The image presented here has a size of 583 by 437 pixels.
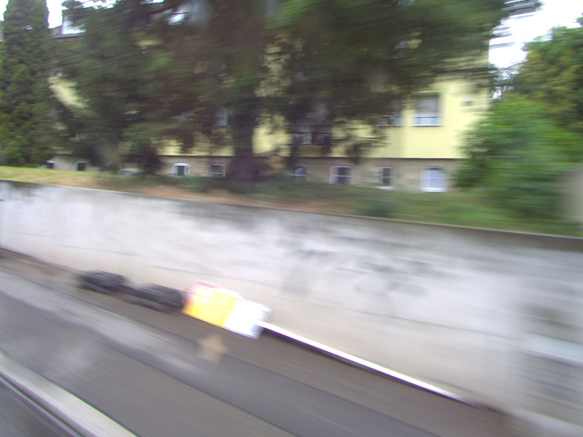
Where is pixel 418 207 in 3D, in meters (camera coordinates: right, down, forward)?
(2.19, -0.19, 6.28)

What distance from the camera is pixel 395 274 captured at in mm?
3688

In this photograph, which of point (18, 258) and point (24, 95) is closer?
point (18, 258)

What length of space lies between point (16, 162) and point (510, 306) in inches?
788

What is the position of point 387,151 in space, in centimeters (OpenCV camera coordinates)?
(153, -102, 576)

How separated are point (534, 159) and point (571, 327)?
447 centimetres

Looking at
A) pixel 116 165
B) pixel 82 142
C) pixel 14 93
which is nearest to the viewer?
pixel 116 165

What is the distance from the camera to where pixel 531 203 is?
18.0 ft

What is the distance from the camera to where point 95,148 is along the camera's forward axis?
21.3 feet

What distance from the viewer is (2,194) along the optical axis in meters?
8.11

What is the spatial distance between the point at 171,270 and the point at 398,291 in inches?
131

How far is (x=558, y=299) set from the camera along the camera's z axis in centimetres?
302

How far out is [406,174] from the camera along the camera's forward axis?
15598 millimetres

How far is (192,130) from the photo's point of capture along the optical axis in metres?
6.63

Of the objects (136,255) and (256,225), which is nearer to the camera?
(256,225)

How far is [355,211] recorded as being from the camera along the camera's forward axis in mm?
6102

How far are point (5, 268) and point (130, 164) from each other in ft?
9.05

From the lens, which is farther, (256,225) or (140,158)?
(140,158)

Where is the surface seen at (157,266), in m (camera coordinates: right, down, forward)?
(-2.07, 0.72, 5.50)

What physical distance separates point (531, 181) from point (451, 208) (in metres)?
1.39

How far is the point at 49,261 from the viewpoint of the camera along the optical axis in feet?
22.9

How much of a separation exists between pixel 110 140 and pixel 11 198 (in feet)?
10.7

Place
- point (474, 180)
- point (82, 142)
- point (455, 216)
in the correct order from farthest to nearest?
point (474, 180) → point (82, 142) → point (455, 216)
